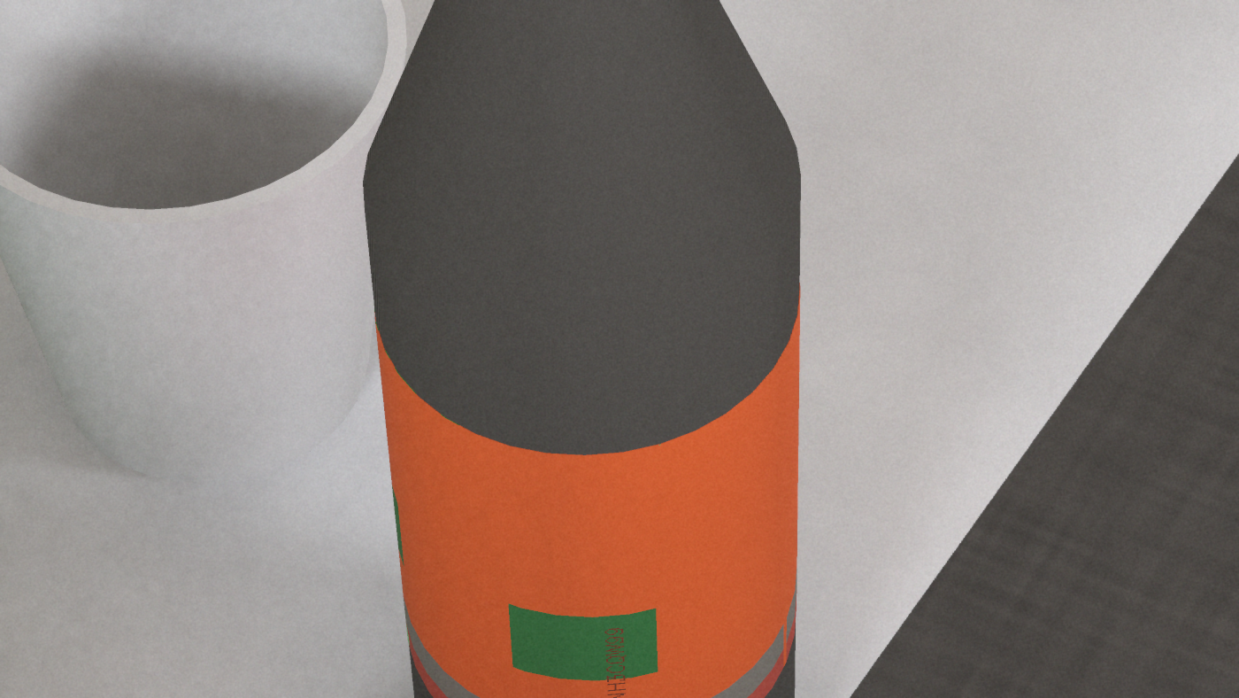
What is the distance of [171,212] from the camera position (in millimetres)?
671

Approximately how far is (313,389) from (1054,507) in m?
0.126

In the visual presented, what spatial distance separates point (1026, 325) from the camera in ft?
2.479

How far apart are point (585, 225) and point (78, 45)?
0.624 ft

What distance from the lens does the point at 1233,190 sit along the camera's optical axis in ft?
2.544

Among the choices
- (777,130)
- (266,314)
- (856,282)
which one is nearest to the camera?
(777,130)

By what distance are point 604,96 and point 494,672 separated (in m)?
0.114

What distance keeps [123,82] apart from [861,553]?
0.149 meters

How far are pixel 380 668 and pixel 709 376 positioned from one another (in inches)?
5.63

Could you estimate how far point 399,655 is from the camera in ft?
2.338

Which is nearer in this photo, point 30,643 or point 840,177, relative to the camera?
point 30,643

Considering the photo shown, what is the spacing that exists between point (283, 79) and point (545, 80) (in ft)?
0.624

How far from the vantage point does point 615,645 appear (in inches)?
24.58

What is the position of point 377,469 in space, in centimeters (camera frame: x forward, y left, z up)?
(73.8, 4.1, -2.0)

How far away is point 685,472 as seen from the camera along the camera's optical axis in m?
0.599

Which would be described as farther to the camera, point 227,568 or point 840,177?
point 840,177

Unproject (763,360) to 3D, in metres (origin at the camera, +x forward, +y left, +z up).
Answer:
(0.596, -0.020, -0.002)

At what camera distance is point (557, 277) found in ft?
1.866

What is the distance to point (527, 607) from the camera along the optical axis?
62.0cm

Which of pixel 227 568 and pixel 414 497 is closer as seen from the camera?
pixel 414 497

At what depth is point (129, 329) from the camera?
2.287 ft

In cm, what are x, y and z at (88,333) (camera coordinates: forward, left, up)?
(70.3, 8.6, 0.3)

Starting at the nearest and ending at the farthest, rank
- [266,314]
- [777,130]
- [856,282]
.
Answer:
[777,130] → [266,314] → [856,282]
